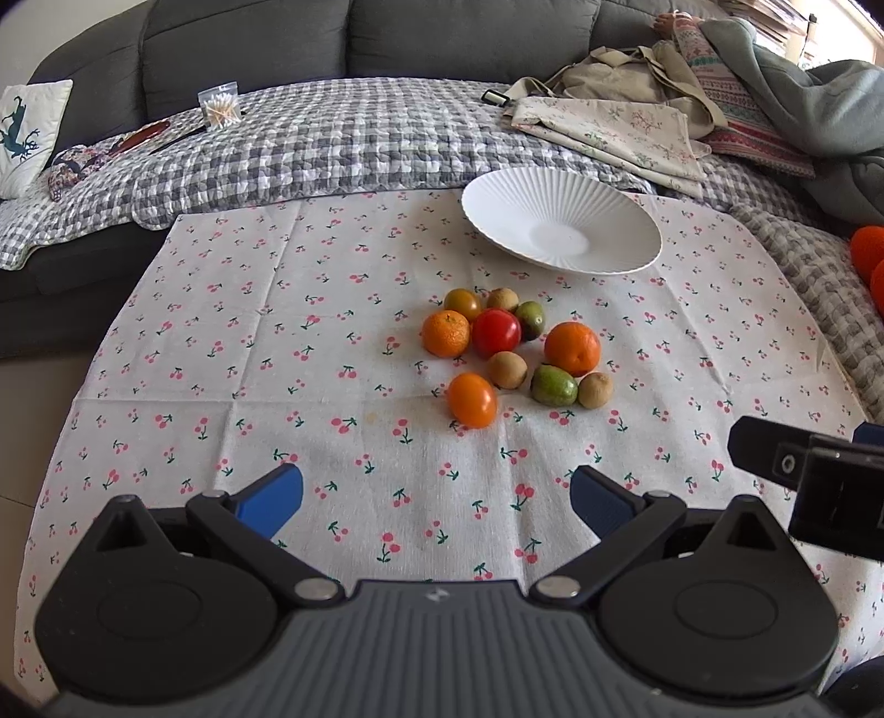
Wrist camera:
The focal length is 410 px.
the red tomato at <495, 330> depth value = 30.6 cm
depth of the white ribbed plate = 44.3 cm
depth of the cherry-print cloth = 33.2 cm
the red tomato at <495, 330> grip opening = 3.9 cm
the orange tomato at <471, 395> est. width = 3.8 cm
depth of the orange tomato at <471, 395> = 27.0 cm
